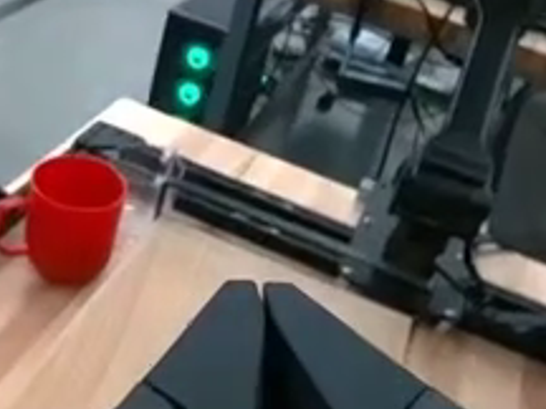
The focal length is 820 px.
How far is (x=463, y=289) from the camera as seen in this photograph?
85.1 cm

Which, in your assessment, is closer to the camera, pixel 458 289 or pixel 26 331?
pixel 26 331

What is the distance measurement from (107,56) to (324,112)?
0.889 meters

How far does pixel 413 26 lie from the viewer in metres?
1.783

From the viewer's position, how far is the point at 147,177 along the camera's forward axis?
0.909m

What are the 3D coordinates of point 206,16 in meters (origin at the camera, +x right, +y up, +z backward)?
(-0.205, 0.565, -2.435)

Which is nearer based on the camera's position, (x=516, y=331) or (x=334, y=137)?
(x=516, y=331)

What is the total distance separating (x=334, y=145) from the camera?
285.5 cm

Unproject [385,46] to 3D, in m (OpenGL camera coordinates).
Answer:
(0.398, 0.572, -2.992)

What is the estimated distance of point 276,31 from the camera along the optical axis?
250.7 cm

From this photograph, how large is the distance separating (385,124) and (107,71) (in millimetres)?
1063

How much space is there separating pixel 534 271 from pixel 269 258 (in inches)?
12.56

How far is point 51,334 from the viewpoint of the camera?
27.08 inches

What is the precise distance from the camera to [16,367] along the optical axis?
64.5 centimetres

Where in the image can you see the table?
[471, 29]

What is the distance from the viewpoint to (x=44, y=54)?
305.9 centimetres

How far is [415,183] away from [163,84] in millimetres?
1879
